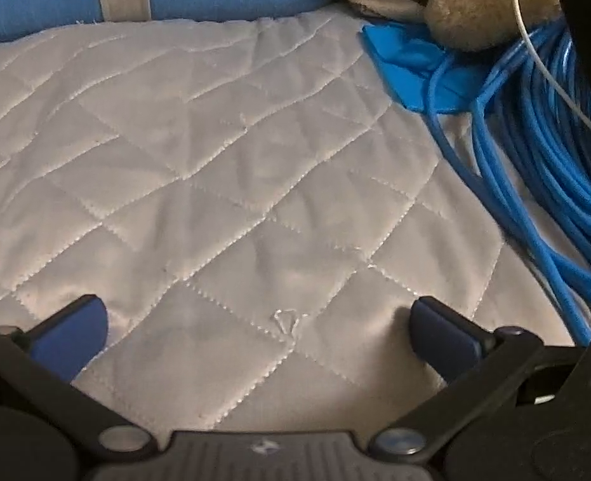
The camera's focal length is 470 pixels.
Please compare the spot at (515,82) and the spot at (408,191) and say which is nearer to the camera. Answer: spot at (408,191)
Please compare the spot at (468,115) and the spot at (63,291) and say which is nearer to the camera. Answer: spot at (63,291)
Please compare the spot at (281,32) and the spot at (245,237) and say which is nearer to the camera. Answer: spot at (245,237)
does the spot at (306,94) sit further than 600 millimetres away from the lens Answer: Nope.
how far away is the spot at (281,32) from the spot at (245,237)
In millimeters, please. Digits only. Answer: 213
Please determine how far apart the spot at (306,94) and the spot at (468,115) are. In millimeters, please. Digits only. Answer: 95
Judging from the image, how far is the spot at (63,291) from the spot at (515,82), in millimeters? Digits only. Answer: 248
